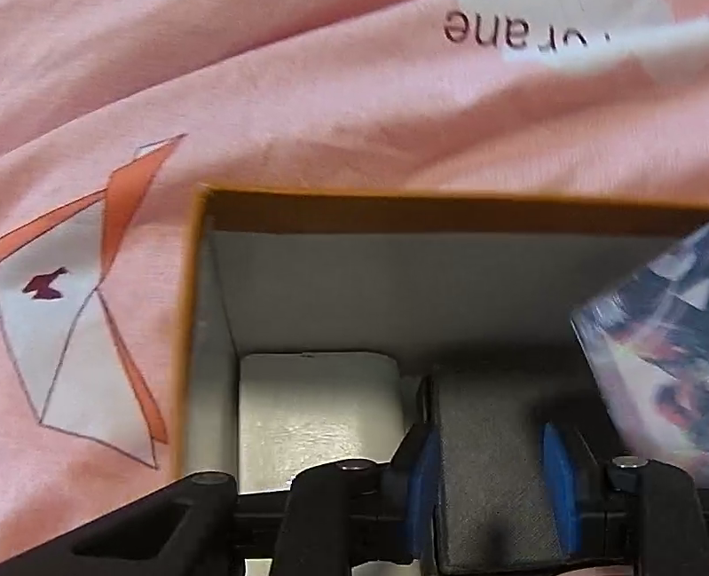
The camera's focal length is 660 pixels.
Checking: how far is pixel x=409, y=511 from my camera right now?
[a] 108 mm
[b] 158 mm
a

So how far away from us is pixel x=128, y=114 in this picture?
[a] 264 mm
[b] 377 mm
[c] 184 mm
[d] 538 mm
a

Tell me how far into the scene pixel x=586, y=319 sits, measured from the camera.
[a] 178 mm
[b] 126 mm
a

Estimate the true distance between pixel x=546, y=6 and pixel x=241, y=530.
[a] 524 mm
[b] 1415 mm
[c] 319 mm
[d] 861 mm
c

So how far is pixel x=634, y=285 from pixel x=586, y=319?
17 mm

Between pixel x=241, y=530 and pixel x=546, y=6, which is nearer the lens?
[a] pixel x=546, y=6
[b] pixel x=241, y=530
b

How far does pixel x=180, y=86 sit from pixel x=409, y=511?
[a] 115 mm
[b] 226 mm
b

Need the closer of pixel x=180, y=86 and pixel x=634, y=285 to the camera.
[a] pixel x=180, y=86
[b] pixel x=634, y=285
b

